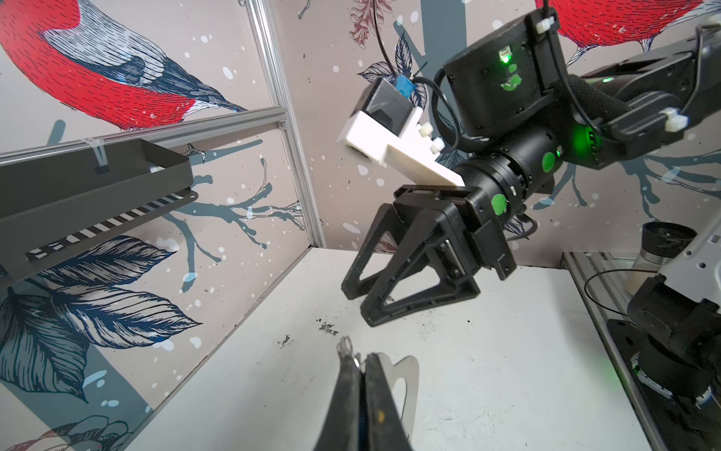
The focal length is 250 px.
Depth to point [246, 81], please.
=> 65.8 cm
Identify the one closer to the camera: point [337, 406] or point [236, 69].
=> Point [337, 406]
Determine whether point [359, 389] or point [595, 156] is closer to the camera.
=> Point [359, 389]
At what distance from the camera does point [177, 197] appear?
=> 38.2 cm
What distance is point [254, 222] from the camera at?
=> 70.0 cm
